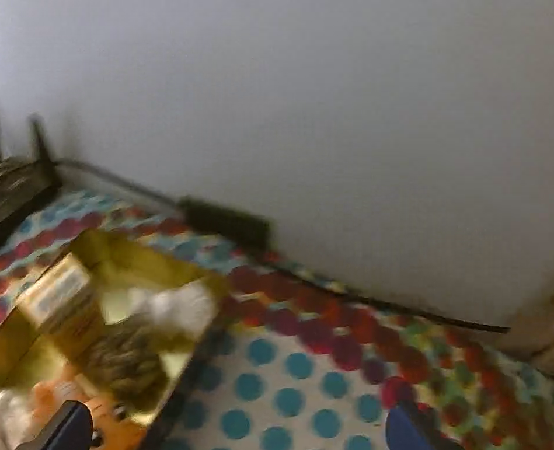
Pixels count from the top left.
Operator: Looking at this photo, is the spot at (4, 132) or the spot at (386, 255) farther from where the picture was taken? Reply in plain English.
Robot: Farther: the spot at (4, 132)
Operator: Say how far the spot at (218, 115) is from the spot at (122, 132). Reply in plain English.
Robot: Close to 11.9 centimetres.
Operator: How far does the camera sit from the spot at (263, 325)? Reply in plain English.
Robot: 30.1 centimetres from the camera.
